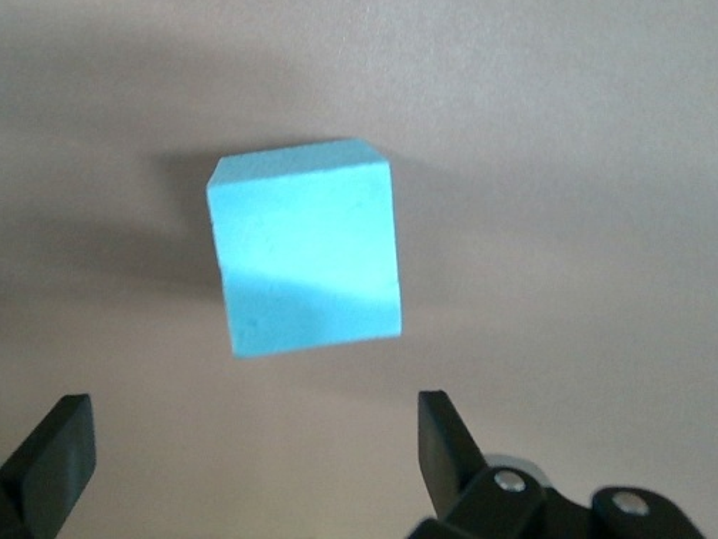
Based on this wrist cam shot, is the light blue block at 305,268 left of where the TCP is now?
no

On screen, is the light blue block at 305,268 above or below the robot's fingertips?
above

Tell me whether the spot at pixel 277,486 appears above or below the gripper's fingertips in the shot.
below

